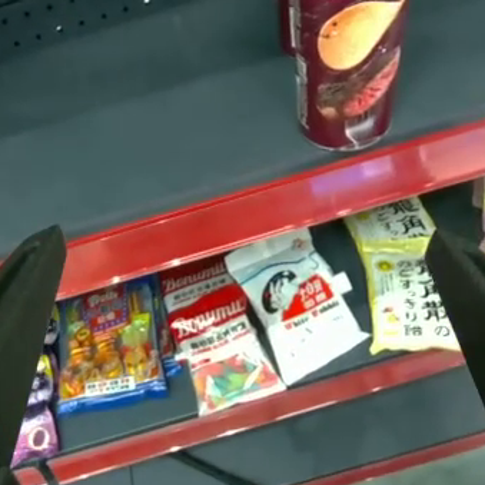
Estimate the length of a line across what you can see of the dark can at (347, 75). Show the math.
True span ≈ 5.9 cm
Endpoints: (298, 75), (397, 75)
Apparent span = 397 − 298 = 99 px
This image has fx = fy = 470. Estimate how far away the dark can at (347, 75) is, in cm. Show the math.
Distance = focal length × true span ÷ apparent span = 470 × 5.9 ÷ 99 = 28.0 cm
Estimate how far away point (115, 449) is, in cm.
67.0
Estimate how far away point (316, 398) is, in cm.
67.2
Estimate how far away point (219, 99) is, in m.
0.387
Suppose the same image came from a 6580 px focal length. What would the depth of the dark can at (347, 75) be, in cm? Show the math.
Distance = focal length × true span ÷ apparent span = 6580 × 5.9 ÷ 99 = 392.1 cm
